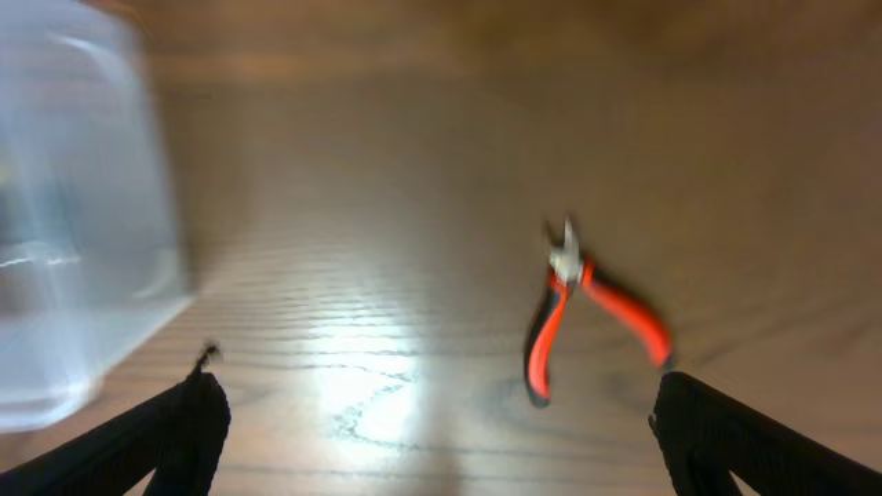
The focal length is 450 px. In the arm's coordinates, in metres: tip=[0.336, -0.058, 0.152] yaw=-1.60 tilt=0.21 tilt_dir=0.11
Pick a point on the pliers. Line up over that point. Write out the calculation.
Pliers: at (571, 269)
Spot straight below the gripper: (447, 246)
Offset right in the picture: about 0.070 m
Offset up in the picture: about -0.012 m
Picture right, in the arm's axes = (cos(yaw), sin(yaw)) = (cos(-1.60), sin(-1.60)) = (-0.029, -1.000)
Picture up, in the arm's axes = (-sin(yaw), cos(yaw)) = (1.000, -0.029)
Move = offset right * picture right + offset up * picture up = 0.070 * (-0.029, -1.000) + (-0.012) * (1.000, -0.029) = (-0.014, -0.070) m
Goal = tip + move = (0.336, -0.058) + (-0.014, -0.070) = (0.322, -0.128) m
Length of the move = sqrt((-0.014)^2 + (-0.070)^2) = 0.071 m
Lined up to begin with (within 0.02 m)? 0.071 >= 0.02, so no
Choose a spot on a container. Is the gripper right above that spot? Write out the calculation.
Container: at (93, 281)
Spot straight below the gripper: (447, 246)
Offset right in the picture: about -0.217 m
Offset up in the picture: about -0.027 m
Picture right, in the arm's axes = (cos(yaw), sin(yaw)) = (cos(-1.60), sin(-1.60)) = (-0.029, -1.000)
Picture up, in the arm's axes = (-sin(yaw), cos(yaw)) = (1.000, -0.029)
Move = offset right * picture right + offset up * picture up = -0.217 * (-0.029, -1.000) + (-0.027) * (1.000, -0.029) = (-0.021, 0.218) m
Goal = tip + move = (0.336, -0.058) + (-0.021, 0.218) = (0.315, 0.160) m
Length of the move = sqrt((-0.021)^2 + 0.218^2) = 0.219 m
Lined up (within 0.02 m)? 0.219 >= 0.02, so no
